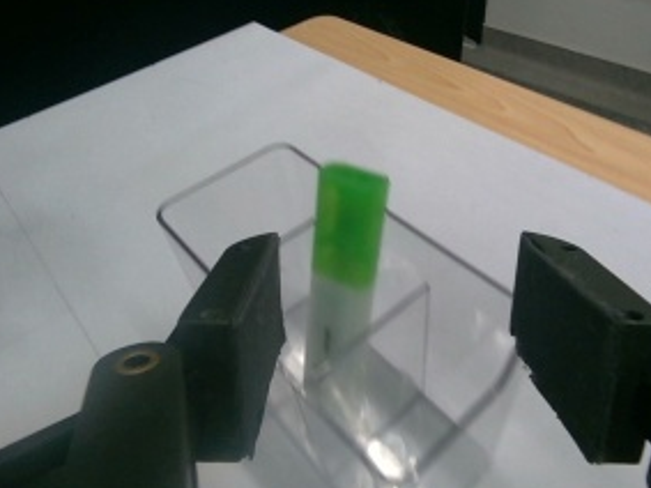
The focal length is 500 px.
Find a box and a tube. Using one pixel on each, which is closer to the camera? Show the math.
Box: pixel (212, 203), depth ≈ 19.6 cm
Tube: pixel (350, 238), depth ≈ 17.0 cm
Depths: 17.0 < 19.6
Closer: tube
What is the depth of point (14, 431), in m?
0.238
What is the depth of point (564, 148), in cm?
38.4
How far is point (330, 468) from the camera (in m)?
0.187
